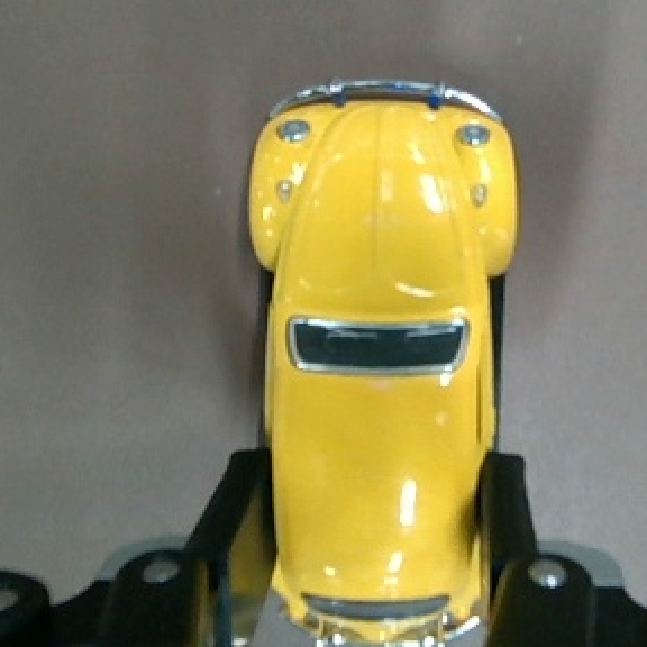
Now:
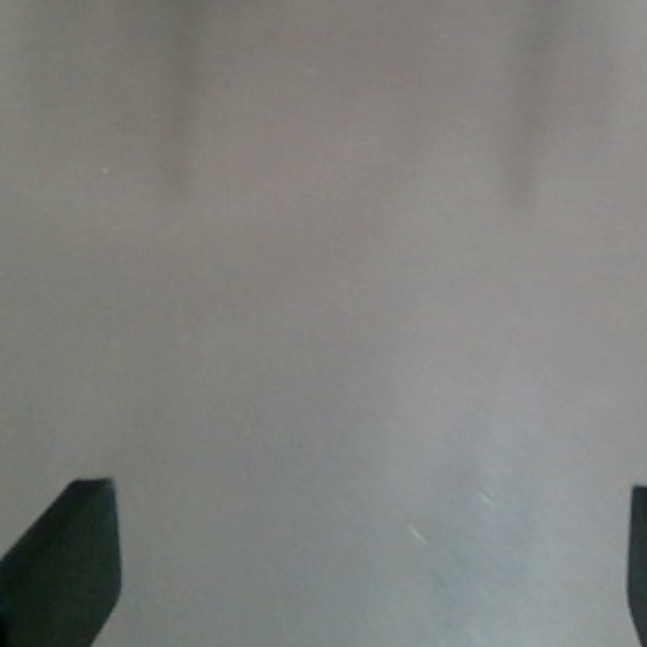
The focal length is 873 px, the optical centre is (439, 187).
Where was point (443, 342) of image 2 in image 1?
out of view
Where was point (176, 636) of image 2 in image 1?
out of view
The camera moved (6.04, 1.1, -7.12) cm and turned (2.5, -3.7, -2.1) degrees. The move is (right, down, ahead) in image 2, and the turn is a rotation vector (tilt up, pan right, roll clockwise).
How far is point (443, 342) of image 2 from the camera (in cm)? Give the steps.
In image 1: out of view, so can't triangulate
Estimated depth ≈ 24.1 cm
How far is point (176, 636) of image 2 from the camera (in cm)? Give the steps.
In image 1: out of view, so can't triangulate
Estimated depth ≈ 25.1 cm
